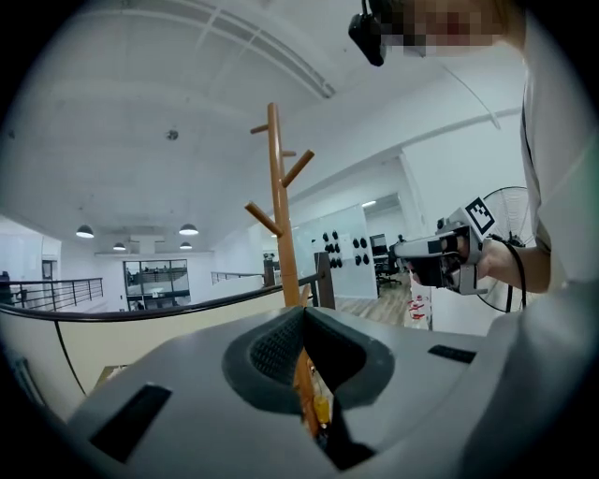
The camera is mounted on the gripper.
- please estimate depth for the rack at (277, 206)
Report lengths in m. No need to be exact.
= 0.3
- please estimate depth for the surface at (268, 278)
Report lengths in m. No need to be exact.
= 2.7
- please estimate depth for the surface at (245, 178)
Report lengths in m. No need to be exact.
= 3.3
- please estimate depth for the surface at (211, 160)
Report lengths in m. No need to be exact.
= 2.6
